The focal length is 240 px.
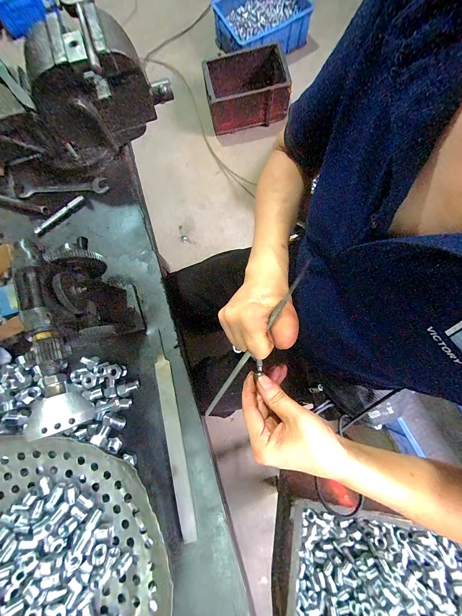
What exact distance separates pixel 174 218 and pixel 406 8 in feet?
3.148

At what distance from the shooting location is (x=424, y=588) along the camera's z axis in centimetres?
36.8

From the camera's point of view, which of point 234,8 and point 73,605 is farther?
point 234,8

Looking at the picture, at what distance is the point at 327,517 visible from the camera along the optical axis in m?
0.414

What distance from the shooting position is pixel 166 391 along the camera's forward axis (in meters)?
0.375

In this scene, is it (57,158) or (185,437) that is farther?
(57,158)

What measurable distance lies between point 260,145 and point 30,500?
146.0 centimetres

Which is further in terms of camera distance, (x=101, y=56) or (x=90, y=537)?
(x=101, y=56)

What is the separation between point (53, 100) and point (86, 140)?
0.068m

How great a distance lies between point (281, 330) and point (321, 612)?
1.730ft

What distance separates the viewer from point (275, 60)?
1140 millimetres

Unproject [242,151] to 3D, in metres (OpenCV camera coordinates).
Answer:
(0.055, -0.785, 1.205)

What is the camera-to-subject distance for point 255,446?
0.749 ft

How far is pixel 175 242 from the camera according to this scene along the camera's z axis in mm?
1077

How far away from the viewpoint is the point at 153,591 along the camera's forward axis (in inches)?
11.35

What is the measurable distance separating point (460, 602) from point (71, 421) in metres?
0.618

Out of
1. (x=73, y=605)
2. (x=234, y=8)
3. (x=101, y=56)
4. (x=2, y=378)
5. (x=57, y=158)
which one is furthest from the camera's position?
(x=234, y=8)

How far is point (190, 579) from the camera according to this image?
32.6 centimetres

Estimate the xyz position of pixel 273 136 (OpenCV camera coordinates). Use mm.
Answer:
(213, -860, 1199)

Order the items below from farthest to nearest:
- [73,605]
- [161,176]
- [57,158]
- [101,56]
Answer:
[161,176]
[57,158]
[101,56]
[73,605]

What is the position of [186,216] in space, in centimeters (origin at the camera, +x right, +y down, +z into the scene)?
(-20.4, -41.9, 109.3)

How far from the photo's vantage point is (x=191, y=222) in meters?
1.098

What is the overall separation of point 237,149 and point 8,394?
1300 mm
